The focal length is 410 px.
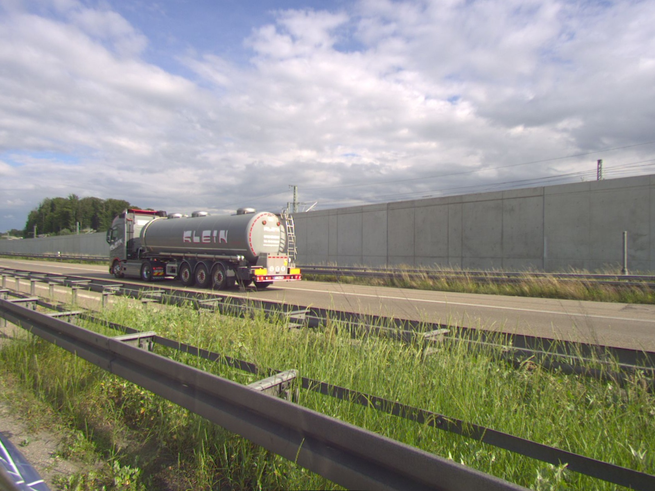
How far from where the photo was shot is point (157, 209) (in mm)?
22444

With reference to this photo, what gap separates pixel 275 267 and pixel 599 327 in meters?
10.0

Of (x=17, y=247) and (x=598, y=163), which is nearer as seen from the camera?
(x=598, y=163)

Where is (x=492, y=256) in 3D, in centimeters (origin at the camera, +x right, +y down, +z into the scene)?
(961, 60, 2385)

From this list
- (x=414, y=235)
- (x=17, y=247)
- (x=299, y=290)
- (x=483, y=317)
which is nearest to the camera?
(x=483, y=317)

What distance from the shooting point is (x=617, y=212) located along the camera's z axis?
19967mm

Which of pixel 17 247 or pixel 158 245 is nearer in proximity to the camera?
pixel 158 245

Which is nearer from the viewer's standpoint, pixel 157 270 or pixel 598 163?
pixel 157 270

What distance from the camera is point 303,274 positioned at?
47.5ft

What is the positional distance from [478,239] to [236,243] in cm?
1503

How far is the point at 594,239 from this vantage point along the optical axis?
810 inches

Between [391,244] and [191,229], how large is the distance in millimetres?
14471

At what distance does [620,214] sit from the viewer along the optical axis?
65.3ft

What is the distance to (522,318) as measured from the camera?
9819 mm

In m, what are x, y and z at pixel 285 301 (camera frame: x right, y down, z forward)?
(-1.40, 1.79, 13.53)

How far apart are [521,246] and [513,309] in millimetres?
12421

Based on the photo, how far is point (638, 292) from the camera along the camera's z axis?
14.7 metres

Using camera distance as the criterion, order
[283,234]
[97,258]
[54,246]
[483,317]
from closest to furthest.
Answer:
[483,317] < [283,234] < [97,258] < [54,246]

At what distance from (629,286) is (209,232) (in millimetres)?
16389

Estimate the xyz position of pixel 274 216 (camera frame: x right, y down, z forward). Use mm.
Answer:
(-1965, -1064, 15240)

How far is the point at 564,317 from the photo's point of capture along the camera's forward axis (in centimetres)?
1029

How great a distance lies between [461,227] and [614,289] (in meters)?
10.7

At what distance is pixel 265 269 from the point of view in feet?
50.1
